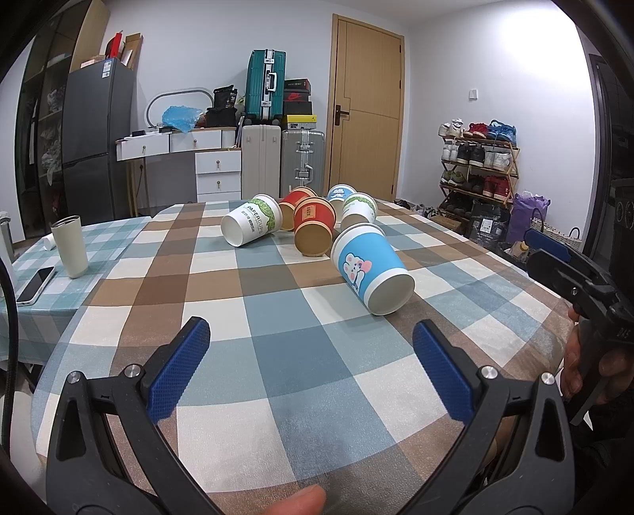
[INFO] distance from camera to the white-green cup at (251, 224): 0.362 m
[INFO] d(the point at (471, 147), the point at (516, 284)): 1.715 m
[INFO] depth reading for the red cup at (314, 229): 0.334 m
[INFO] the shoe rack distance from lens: 1.472 m
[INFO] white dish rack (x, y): Can't see any white dish rack
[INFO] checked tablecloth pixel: (277, 340)
